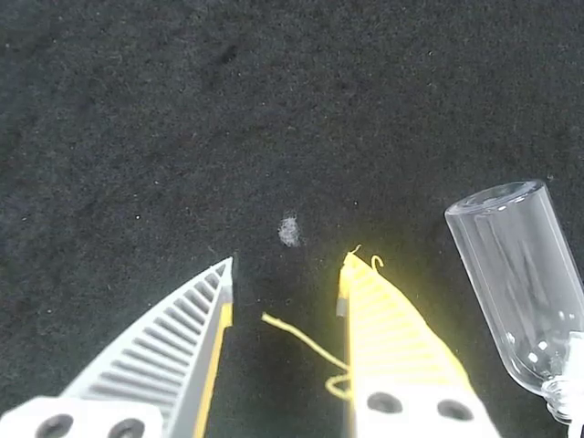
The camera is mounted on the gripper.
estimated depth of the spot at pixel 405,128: 0.19 m
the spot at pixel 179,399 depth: 0.08 m
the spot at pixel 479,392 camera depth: 0.20 m
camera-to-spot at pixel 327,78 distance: 0.18 m
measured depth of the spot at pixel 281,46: 0.18 m
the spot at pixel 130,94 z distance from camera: 0.16 m
